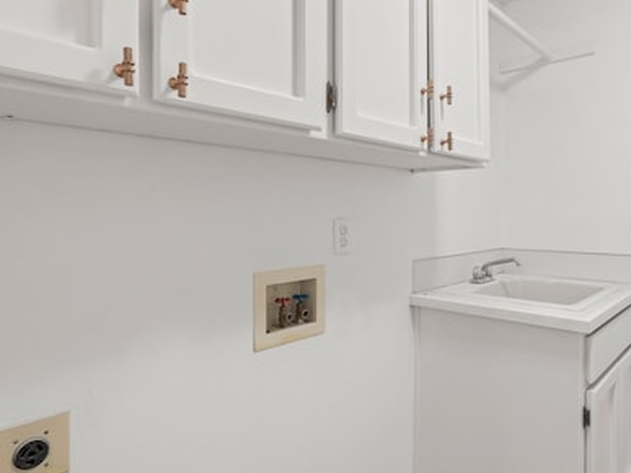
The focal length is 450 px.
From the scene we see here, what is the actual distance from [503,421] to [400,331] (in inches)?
18.9

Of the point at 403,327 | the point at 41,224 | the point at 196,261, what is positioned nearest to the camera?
the point at 41,224

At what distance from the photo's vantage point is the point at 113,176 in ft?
3.40

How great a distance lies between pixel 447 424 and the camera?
5.54 ft

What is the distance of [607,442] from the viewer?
4.84ft

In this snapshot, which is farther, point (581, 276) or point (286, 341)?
point (581, 276)

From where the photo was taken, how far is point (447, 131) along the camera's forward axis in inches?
54.2

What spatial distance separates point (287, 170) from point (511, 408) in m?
1.11

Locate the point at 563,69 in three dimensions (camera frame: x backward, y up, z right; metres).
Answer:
(-2.11, 0.84, 1.26)

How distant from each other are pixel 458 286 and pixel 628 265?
803mm

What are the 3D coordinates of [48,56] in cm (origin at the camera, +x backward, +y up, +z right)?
(-68, 25, -37)

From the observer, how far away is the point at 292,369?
138cm

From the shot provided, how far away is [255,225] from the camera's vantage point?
50.4 inches

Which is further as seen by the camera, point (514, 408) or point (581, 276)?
point (581, 276)

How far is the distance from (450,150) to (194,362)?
3.15 ft

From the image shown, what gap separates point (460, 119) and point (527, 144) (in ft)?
3.49

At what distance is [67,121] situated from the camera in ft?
3.10

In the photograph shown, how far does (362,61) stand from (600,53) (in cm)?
157

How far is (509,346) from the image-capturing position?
4.88 ft

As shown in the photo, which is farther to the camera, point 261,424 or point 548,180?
point 548,180

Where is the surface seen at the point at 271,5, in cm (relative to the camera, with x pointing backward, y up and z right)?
(-92, 47, -8)

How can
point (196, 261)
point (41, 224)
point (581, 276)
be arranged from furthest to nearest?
1. point (581, 276)
2. point (196, 261)
3. point (41, 224)

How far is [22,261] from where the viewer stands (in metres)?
0.93
